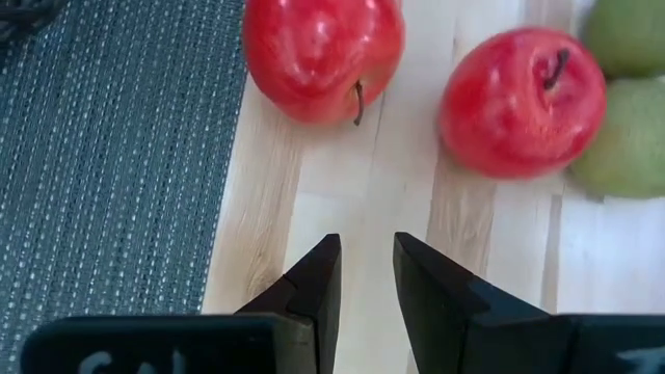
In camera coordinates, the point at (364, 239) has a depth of 212 mm.
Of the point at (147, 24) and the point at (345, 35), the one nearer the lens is the point at (345, 35).
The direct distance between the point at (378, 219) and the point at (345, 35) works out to 111 mm.
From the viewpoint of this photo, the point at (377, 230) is 214 mm away.
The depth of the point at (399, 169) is 219 mm.
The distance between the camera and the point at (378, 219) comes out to 215 mm.
